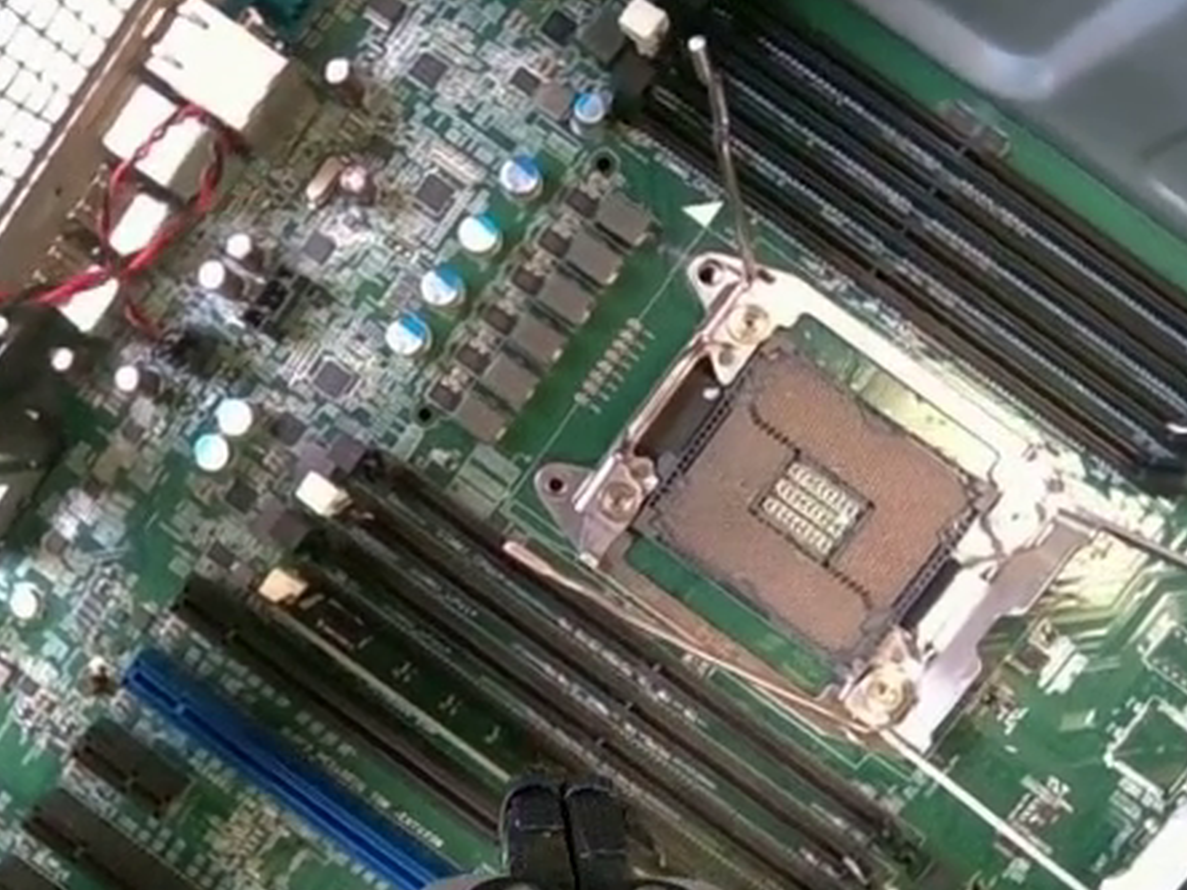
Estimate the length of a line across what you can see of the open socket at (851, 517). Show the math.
Actual size ~ 8.5 cm
Edge pixels: (654, 394), (1005, 614)
Size in pixels = sqrt((1005 - 654)**2 + (614 - 394)**2) = 414 px
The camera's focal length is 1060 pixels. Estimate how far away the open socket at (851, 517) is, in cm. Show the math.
Distance from the camera = focal length * actual size / size in pixels = 1060 * 8.5 / 414 = 21.8 cm
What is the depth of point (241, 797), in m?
0.242
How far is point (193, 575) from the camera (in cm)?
23.9
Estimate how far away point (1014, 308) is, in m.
0.219
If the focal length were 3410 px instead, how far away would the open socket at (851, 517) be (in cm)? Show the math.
Distance from the camera = focal length * actual size / size in pixels = 3410 * 8.5 / 414 = 70.0 cm
